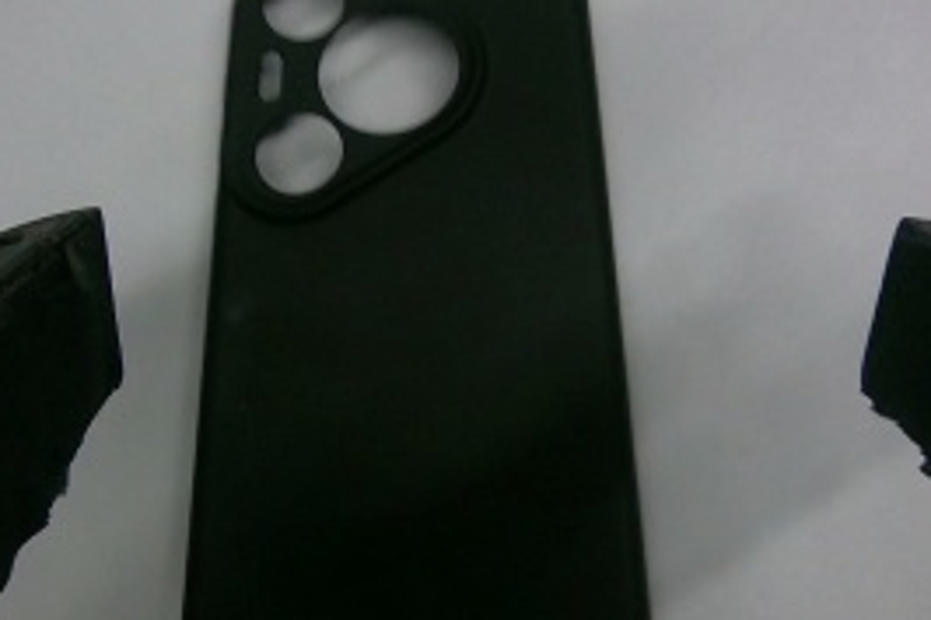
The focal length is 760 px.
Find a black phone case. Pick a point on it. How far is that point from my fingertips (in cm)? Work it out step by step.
Where the fingertips would meet: at (485, 265), depth ≈ 11.4 cm
Black phone case: at (418, 478), depth ≈ 13.2 cm
Ahead = object depth - fingertip depth = 13.2 - 11.4 = 1.8 cm
Right of the fingertips ≈ -1.0 cm
Down from the fingertips ≈ 3.8 cm
Straight-line distance = √(ahead² + right² + down²) = √(1.8² + (-1.0)² + 3.8²) = 4.3 cm
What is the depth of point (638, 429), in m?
0.138
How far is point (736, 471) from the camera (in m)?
0.135
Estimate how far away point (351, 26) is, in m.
0.173
